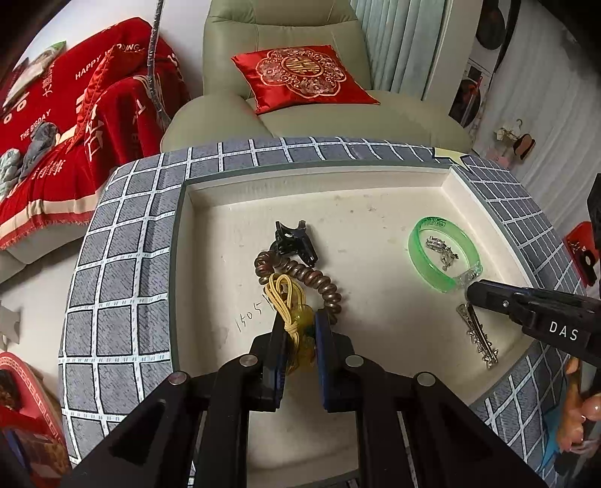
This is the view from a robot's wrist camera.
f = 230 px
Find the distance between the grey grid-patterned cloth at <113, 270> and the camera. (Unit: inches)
about 5.6 in

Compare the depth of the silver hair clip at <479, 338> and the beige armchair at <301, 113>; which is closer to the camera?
the silver hair clip

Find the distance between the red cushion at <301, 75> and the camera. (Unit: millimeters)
about 567 mm

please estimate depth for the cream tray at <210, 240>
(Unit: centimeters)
about 16.7 cm

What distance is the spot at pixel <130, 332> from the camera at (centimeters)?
about 12.1 cm

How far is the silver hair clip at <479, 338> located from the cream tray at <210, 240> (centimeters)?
about 22.4 cm

